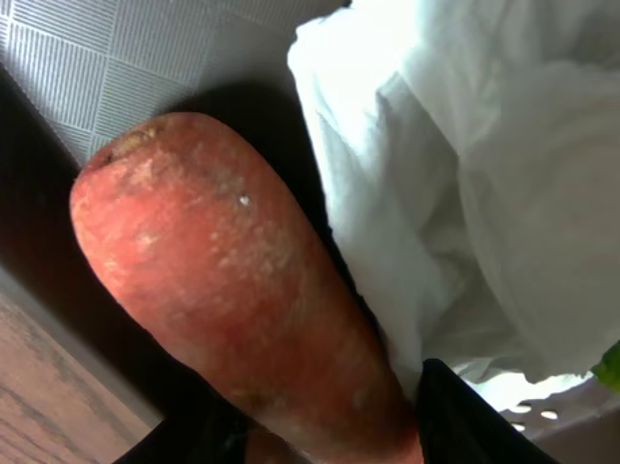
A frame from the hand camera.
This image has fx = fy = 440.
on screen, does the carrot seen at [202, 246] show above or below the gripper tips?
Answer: above
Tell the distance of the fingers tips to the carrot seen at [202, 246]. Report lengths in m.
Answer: 0.05
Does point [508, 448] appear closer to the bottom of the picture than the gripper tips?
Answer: yes
